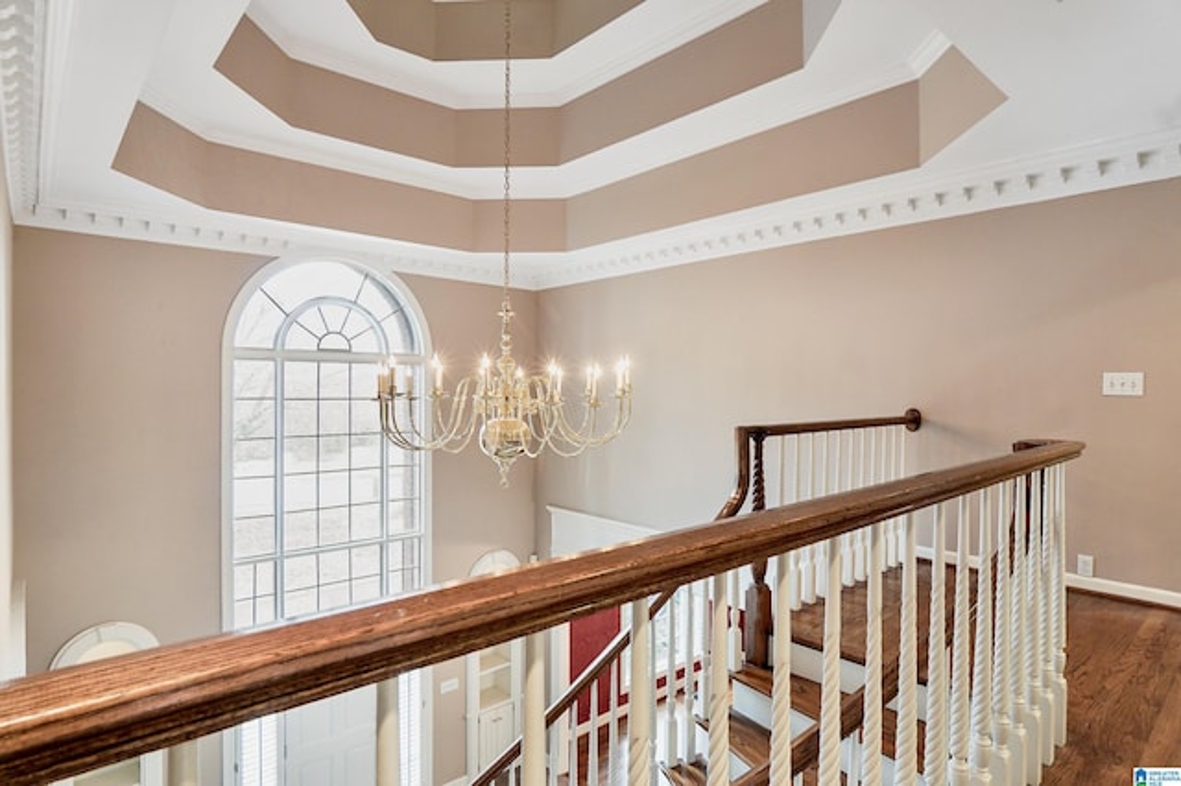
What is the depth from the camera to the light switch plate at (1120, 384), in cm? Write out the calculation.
Edges: (1101, 384), (1144, 384)
Real span parallel to the image plane ≈ 21.9 cm
Span in the image = 1144 - 1101 = 43 px
Focal length ≈ 600 px
Depth = focal length * real span / span in the image = 600 * 21.9 / 43 = 305.6 cm
